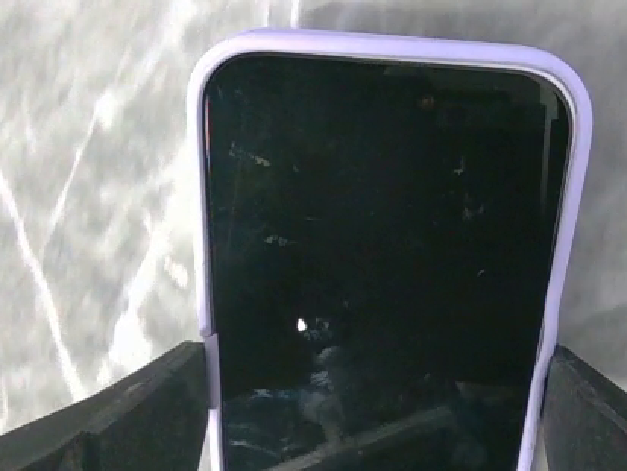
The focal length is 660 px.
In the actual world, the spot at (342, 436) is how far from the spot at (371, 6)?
Roughly 93 mm
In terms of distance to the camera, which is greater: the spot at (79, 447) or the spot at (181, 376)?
The spot at (181, 376)
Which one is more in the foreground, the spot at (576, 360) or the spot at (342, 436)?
The spot at (576, 360)
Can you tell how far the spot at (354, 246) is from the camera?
Roughly 132 mm
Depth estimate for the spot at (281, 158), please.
Roughly 129 mm
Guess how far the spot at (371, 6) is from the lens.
Roughly 138 mm
